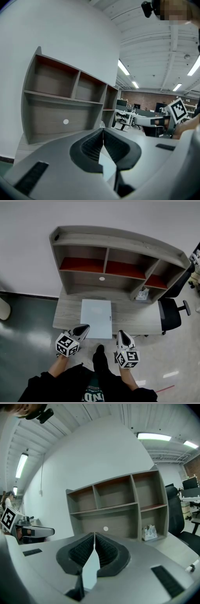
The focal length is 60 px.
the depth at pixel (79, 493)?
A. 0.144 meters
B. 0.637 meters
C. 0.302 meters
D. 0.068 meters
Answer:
B. 0.637 meters
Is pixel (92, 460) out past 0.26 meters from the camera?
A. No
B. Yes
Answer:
B. Yes
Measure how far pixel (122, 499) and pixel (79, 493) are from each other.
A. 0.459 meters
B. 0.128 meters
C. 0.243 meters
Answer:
A. 0.459 meters
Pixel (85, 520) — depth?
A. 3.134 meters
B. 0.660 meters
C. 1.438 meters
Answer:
B. 0.660 meters
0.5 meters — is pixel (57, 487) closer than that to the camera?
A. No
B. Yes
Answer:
A. No
